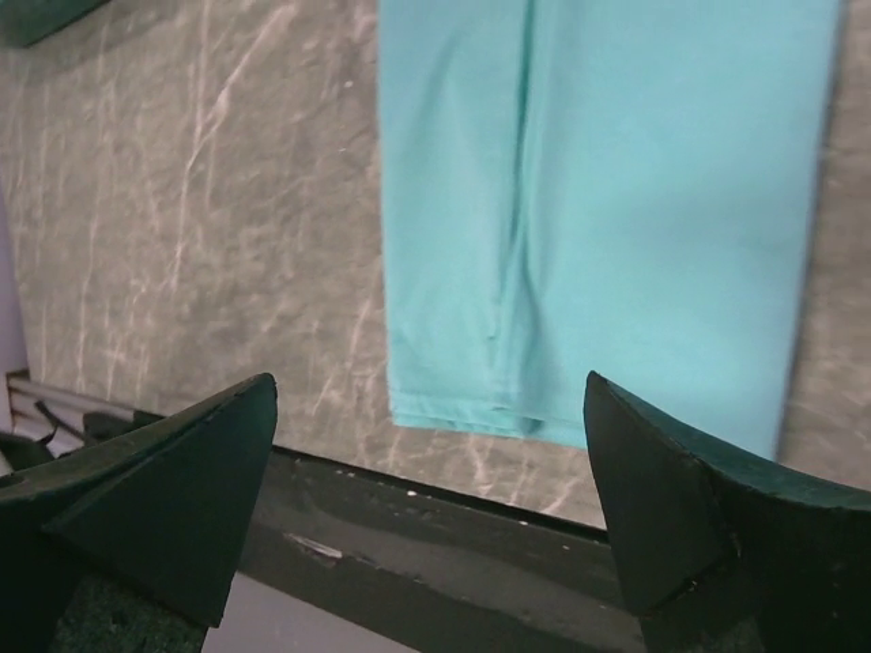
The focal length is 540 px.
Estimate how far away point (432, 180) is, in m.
0.31
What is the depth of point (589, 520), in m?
0.29
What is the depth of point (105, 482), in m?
0.08
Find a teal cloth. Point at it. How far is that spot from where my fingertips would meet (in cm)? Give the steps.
Where the fingertips would meet: pixel (427, 390), depth ~ 14.9 cm
Teal cloth: pixel (600, 162), depth ~ 26.2 cm
Forward = object depth - fingertip depth = 26.2 - 14.9 = 11.3 cm
Right of the fingertips ~ 8.1 cm
Down from the fingertips ~ -9.8 cm
Total distance = sqrt(forward**2 + right**2 + down**2) = sqrt(11.3**2 + 8.1**2 + (-9.8)**2) = 17.0 cm
